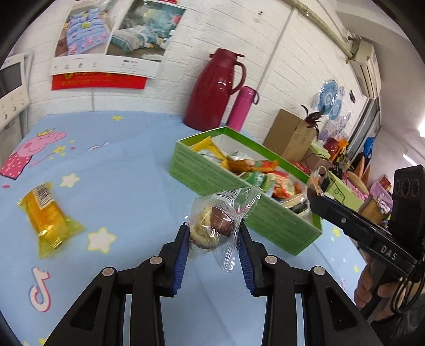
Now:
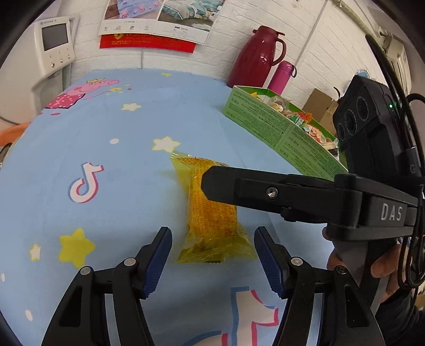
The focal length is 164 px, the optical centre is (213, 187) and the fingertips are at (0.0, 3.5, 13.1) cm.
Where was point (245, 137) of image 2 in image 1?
[193, 206]
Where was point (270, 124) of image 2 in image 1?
[222, 187]
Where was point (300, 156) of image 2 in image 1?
[260, 221]
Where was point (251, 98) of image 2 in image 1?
[197, 157]
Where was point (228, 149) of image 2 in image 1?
[171, 229]
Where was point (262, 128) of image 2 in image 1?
[212, 191]
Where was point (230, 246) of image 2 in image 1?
out of view
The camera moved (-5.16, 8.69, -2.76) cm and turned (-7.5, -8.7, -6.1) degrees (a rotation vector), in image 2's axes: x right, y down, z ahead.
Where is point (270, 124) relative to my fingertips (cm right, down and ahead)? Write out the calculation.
Same point in image 1: (222, 187)
Lens distortion: too large to triangulate
Depth ≈ 27.2 cm
Right of the camera ≈ 10.4 cm
Down from the camera ≈ -11.5 cm
Offset = (right, down, depth) - fingertips = (10.4, -11.5, 27.2) - (0.0, 3.5, 13.1) = (10.4, -15.0, 14.1) cm
If I closed now, would that point be between the fingertips? no
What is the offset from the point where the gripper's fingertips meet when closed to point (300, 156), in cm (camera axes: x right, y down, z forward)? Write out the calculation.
Same point in image 1: (260, 221)
Lens distortion: too large to triangulate
Depth ≈ 26.6 cm
Right of the camera ≈ 15.8 cm
Down from the camera ≈ -5.5 cm
Offset = (right, down, depth) - fingertips = (15.8, -5.5, 26.6) - (0.0, 3.5, 13.1) = (15.8, -9.0, 13.5) cm
If I closed now, would that point be between the fingertips? no
